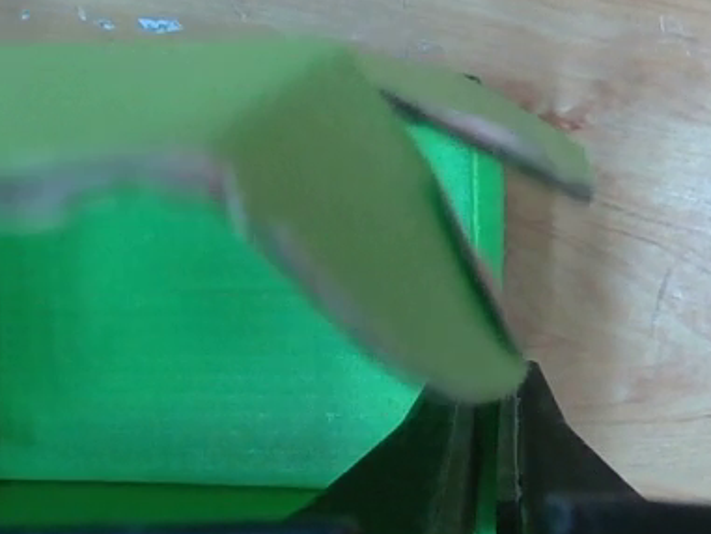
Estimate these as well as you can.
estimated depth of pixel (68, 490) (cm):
17.5
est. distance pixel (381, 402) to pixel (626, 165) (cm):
6.6
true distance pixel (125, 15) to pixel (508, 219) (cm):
8.2
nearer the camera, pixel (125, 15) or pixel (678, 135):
pixel (678, 135)
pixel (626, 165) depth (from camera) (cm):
14.3
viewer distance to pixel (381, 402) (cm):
16.0
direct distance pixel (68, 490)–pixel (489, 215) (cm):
10.4
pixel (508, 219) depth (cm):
15.1
